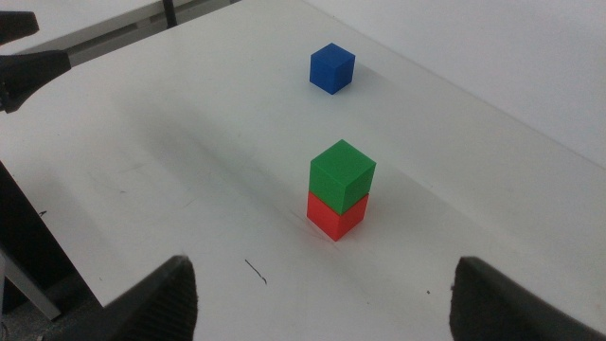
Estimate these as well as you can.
Q1. Distance of the spot at pixel <284, 146> from the lens? Measure in cm. Reply in plain English.
A1. From the viewpoint of this photo, the spot at pixel <284, 146> is 60.4 cm away.

Q2. What's the length of the vector from the spot at pixel <323, 67> to the spot at pixel <552, 138>? Measure in cm. Reply in plain English.
A2. The 3D distance between the spot at pixel <323, 67> and the spot at pixel <552, 138> comes to 36.3 cm.

Q3. Along the viewing direction, how far away is the spot at pixel <383, 120>? Measure in cm. Reply in plain English.
A3. From the lens, the spot at pixel <383, 120> is about 65.5 cm away.

Q4. Of the two, the spot at pixel <245, 35> and the spot at pixel <52, 115>, which one is farther back? Reply in plain English.
A4. Of the pair the spot at pixel <245, 35> and the spot at pixel <52, 115>, the one farther out is the spot at pixel <245, 35>.

